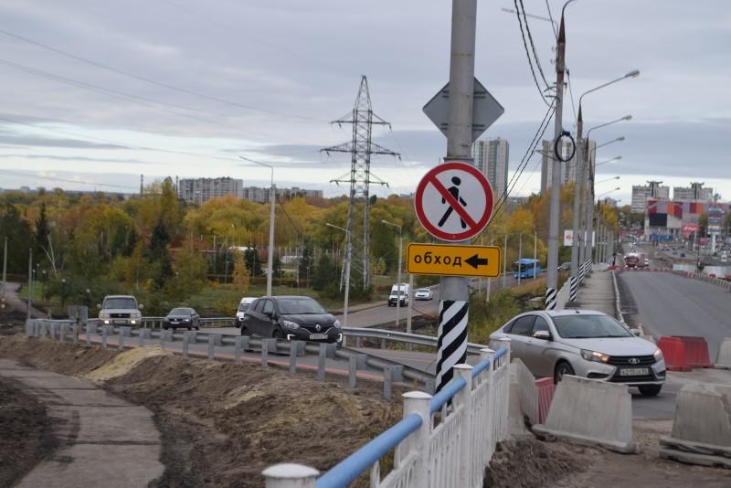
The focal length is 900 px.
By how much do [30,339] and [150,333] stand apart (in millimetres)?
10020

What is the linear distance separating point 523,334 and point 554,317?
2.82 ft

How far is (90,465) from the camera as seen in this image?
480 inches

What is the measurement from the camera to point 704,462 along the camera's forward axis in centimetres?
1015

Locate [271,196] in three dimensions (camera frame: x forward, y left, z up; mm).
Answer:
(41656, 4325, 2173)

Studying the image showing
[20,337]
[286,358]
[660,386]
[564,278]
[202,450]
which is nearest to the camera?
[202,450]

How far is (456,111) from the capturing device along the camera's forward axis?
923cm

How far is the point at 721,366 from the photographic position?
890 inches

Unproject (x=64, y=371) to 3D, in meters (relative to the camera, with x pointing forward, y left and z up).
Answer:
(27.28, 9.10, -3.85)

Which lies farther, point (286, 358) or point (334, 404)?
point (286, 358)

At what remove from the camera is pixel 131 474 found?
1164 cm

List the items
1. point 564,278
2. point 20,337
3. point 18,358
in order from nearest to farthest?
point 18,358 < point 20,337 < point 564,278

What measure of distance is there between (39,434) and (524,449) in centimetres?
827

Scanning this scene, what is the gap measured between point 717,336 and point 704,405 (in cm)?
2736

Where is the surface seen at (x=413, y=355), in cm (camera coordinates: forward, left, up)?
(2762, -147, -343)

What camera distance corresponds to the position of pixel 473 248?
28.8 feet

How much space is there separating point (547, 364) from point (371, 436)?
579 centimetres

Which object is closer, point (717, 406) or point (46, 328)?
point (717, 406)

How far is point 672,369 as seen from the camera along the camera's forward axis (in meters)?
21.7

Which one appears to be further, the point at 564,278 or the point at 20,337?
the point at 564,278

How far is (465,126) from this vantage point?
9211mm

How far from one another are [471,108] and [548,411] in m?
4.78

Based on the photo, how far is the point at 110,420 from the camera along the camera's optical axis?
52.6 feet
